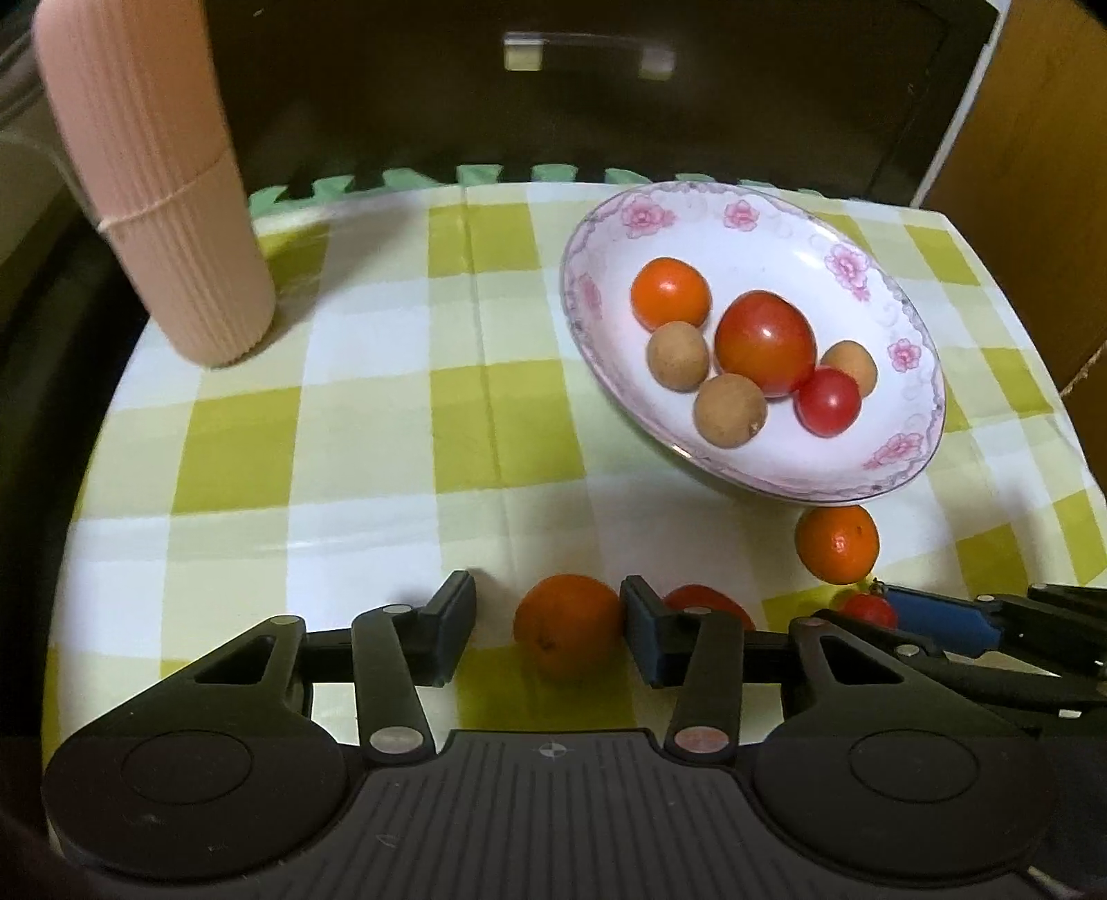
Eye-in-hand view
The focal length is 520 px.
Listing the small orange near column 836, row 538 and the tan ribbed roll by position from left to right, someone accidentally reversed the order. Which ended up first, the tan ribbed roll or the small orange near column 836, row 538? The small orange
If the tan ribbed roll rolls and bumps the small orange near column 836, row 538, does the small orange near column 836, row 538 get pushed right or left as the camera sees it? Right
